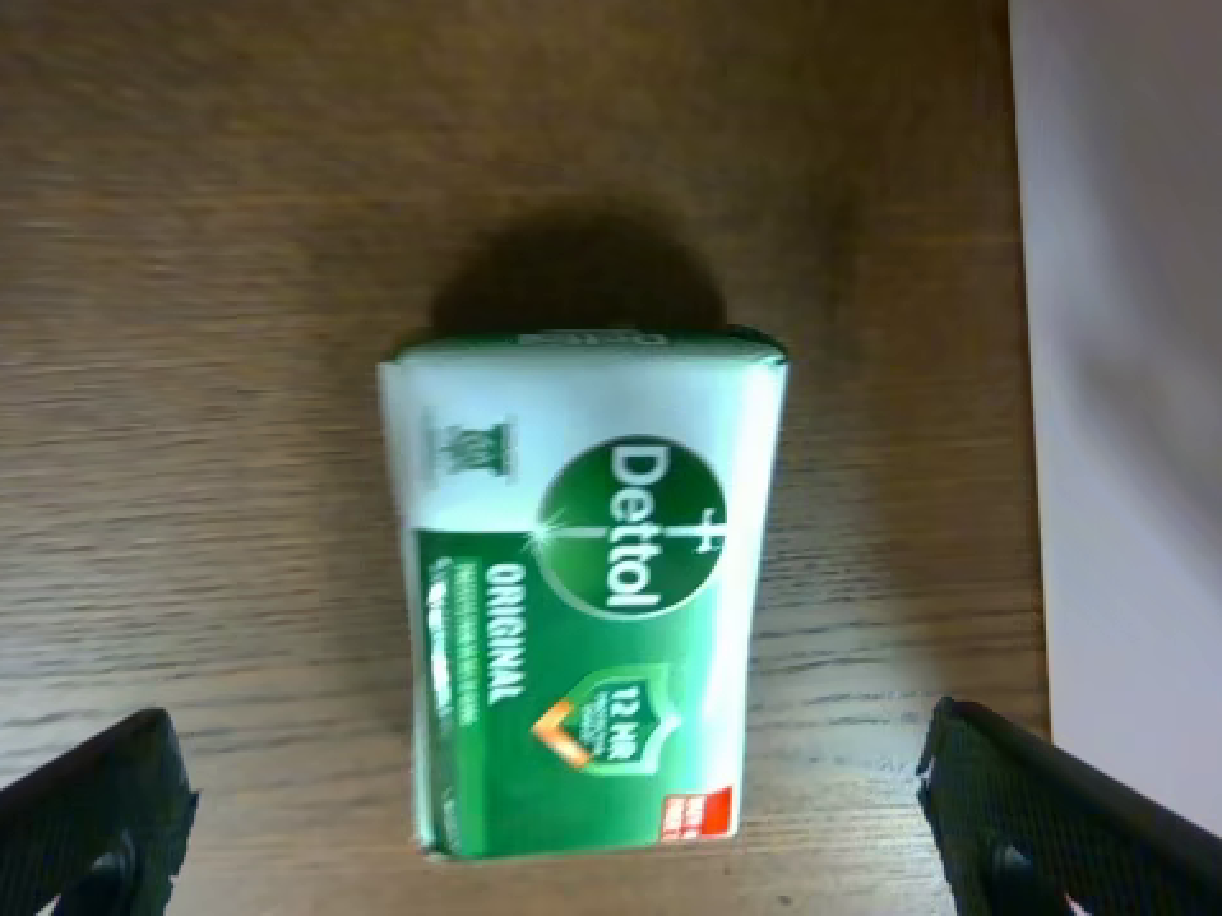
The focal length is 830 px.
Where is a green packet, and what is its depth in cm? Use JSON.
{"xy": [582, 440], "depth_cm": 11.2}
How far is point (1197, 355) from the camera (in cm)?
14.1
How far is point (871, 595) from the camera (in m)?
0.155
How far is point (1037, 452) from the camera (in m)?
0.146
